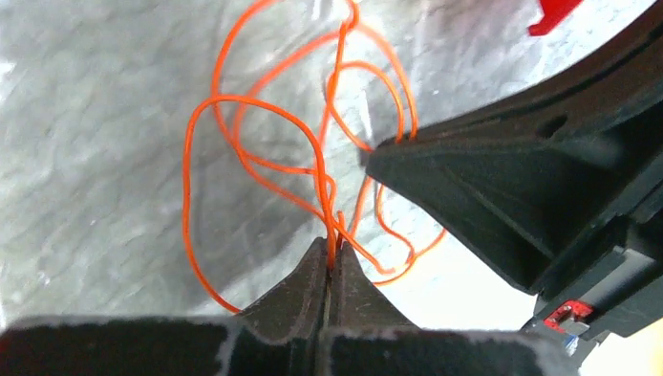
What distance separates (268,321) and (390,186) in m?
0.105

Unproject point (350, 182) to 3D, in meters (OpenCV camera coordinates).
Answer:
(0.008, -0.002, 0.178)

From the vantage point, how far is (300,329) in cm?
7.2

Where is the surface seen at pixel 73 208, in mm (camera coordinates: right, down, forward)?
(-74, 6, 122)

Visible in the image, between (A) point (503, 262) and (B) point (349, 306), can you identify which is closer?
(B) point (349, 306)

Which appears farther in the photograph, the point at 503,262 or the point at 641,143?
the point at 503,262

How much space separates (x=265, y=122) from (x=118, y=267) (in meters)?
0.067

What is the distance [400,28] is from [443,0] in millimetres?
29

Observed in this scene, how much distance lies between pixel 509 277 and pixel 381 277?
0.072 metres

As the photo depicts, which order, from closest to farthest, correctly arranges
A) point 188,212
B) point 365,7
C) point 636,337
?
point 188,212, point 365,7, point 636,337

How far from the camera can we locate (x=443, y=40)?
19.1 cm

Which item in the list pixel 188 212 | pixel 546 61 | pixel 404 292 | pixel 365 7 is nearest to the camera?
pixel 188 212

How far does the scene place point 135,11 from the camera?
0.120 metres

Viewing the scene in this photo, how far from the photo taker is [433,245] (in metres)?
0.222

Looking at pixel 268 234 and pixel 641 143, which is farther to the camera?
pixel 268 234

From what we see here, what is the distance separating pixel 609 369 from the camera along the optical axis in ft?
1.522

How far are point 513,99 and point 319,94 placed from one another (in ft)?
0.230

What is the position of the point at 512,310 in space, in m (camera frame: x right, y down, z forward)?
(0.132, 0.089, 0.291)

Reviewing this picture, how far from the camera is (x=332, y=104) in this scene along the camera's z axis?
16.4 cm

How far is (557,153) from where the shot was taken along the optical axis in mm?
118

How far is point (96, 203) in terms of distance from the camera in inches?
4.93

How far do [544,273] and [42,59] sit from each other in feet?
0.524

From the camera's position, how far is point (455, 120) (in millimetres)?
151
